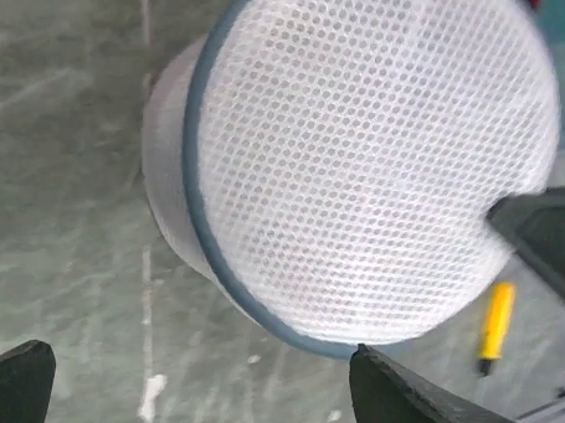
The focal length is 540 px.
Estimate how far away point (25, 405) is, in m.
0.129
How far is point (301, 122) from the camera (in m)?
0.195
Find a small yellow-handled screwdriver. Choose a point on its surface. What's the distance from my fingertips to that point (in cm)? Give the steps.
Where the fingertips would meet: at (198, 353), depth: about 14.9 cm
Small yellow-handled screwdriver: at (498, 318), depth: about 55.9 cm
Ahead = object depth - fingertip depth = 55.9 - 14.9 = 41.0 cm
Right of the fingertips: about 29.7 cm
Down from the fingertips: about 1.2 cm
Straight-line distance = sqrt(ahead^2 + right^2 + down^2) = sqrt(41.0^2 + 29.7^2 + 1.2^2) = 50.6 cm
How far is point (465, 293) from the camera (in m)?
0.231
